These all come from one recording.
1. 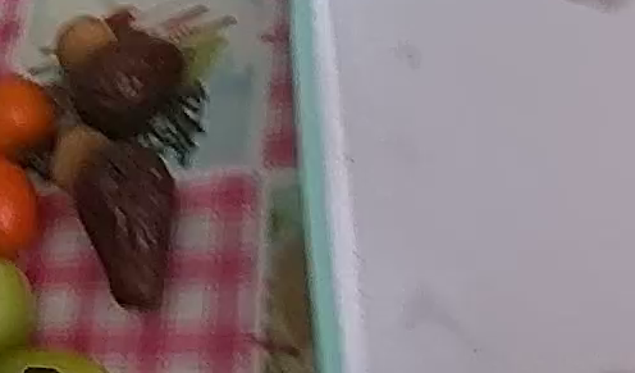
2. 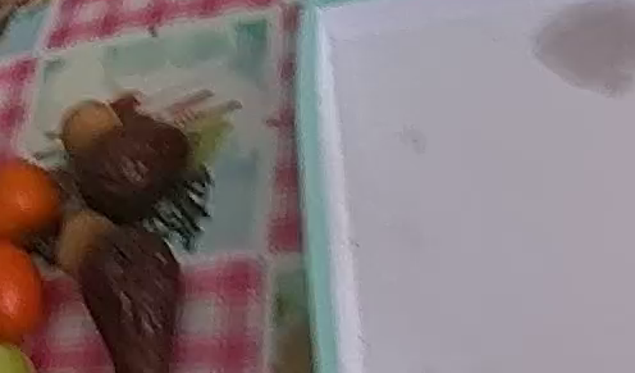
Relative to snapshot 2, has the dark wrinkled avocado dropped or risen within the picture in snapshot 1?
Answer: Risen
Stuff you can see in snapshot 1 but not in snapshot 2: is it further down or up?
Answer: Down
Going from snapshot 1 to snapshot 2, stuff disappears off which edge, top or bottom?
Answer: Bottom
